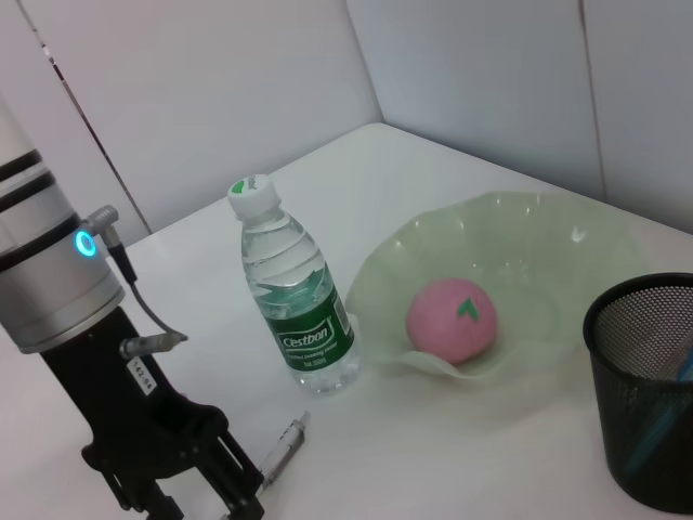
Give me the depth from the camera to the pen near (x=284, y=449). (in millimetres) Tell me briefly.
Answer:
Somewhere near 472mm.
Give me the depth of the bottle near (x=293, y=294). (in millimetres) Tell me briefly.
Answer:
Somewhere near 465mm.
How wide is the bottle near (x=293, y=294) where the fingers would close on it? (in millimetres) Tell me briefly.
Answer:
Approximately 59mm.
